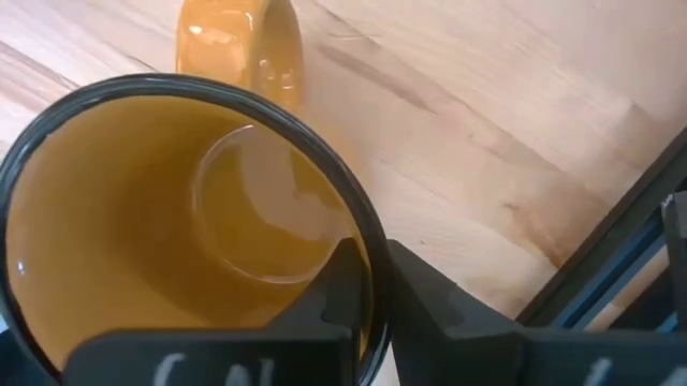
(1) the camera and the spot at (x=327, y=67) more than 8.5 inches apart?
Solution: no
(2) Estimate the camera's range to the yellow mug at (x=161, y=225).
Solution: 5.5 inches
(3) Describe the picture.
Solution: A close view from above shows a yellow-orange mug with a dark rim on a light wooden surface, with black gripper parts along the bottom and right.
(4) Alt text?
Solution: A wrist camera looks down into an empty mug with black gripper jaws at its rim.
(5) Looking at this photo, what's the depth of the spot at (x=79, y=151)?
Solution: 3.9 inches
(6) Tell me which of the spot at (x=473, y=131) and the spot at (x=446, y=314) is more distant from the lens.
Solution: the spot at (x=473, y=131)
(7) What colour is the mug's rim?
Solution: Black or very dark
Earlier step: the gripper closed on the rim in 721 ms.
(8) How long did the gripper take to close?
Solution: 721 ms
